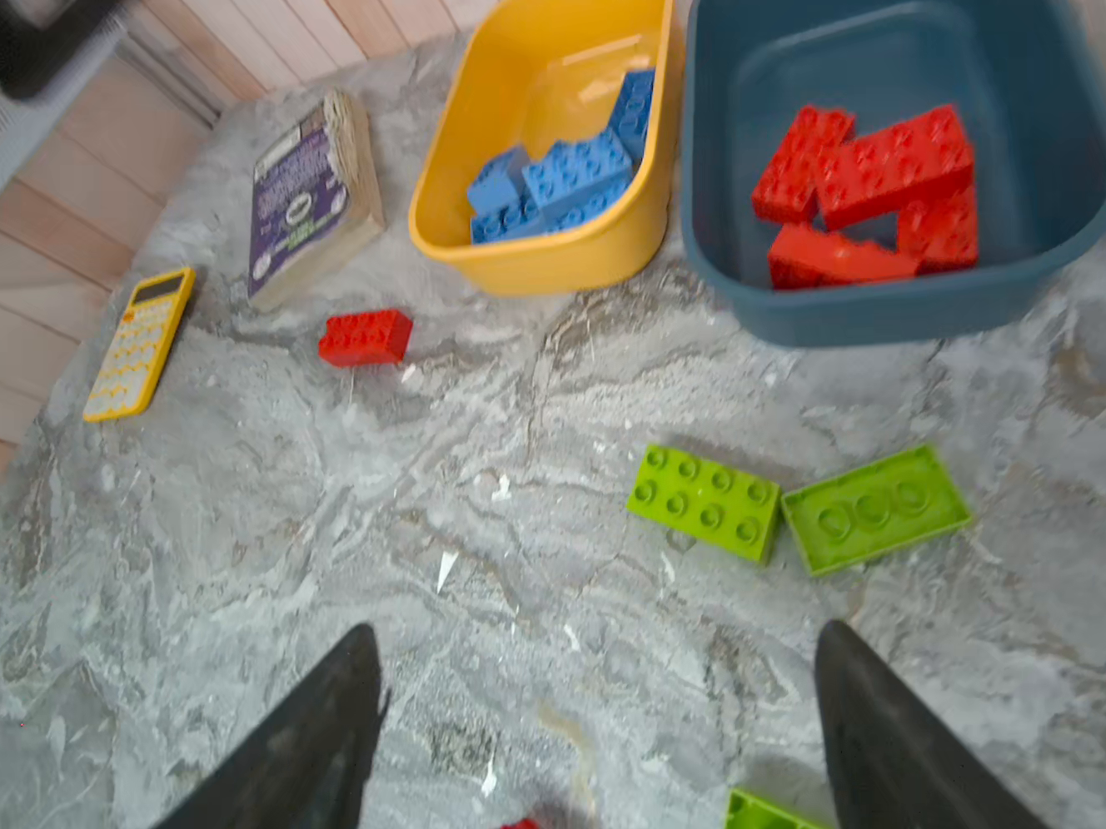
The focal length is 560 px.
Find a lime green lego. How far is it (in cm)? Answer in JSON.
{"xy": [703, 498], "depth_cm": 24.7}
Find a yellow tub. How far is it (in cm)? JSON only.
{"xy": [586, 27], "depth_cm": 44.4}
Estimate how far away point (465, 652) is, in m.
0.278
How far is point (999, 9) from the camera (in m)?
0.285
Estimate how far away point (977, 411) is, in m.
0.237
